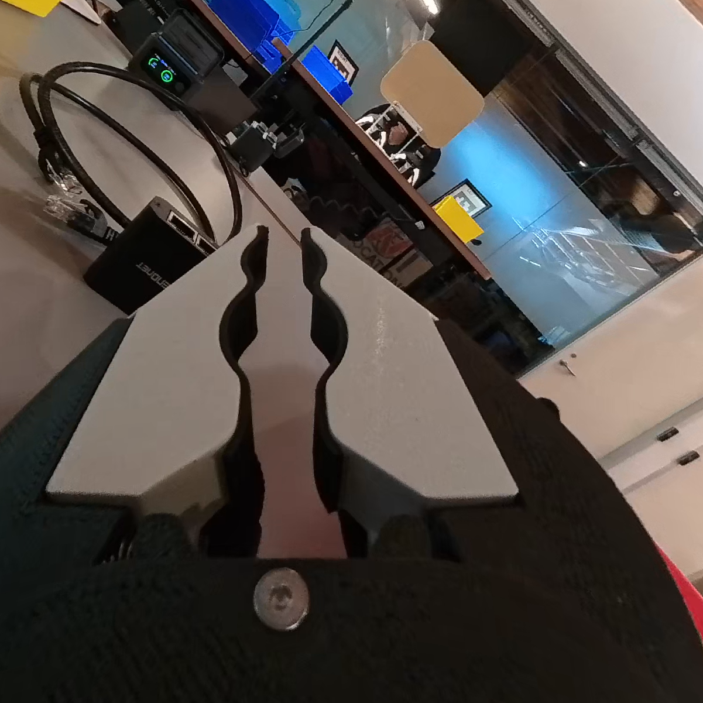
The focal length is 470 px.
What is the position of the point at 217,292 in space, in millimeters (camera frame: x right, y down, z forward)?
(-30, -14, 100)

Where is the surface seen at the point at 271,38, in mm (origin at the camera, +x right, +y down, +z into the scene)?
(-329, -1291, 1698)

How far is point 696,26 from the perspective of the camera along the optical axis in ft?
10.743

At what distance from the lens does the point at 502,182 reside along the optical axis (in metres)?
3.783

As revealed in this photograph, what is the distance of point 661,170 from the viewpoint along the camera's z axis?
3670mm

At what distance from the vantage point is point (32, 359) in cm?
15.7

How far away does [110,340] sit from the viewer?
0.086 meters

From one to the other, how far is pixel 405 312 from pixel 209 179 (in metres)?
0.419

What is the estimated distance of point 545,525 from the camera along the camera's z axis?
70mm

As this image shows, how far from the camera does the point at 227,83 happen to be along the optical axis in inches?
24.37

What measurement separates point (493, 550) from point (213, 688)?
0.116ft

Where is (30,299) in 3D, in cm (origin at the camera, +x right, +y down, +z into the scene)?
(-12.9, -2.2, 17.0)

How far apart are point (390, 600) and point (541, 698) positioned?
15mm

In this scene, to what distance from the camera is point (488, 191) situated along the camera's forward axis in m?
3.807

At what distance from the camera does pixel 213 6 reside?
1.645m
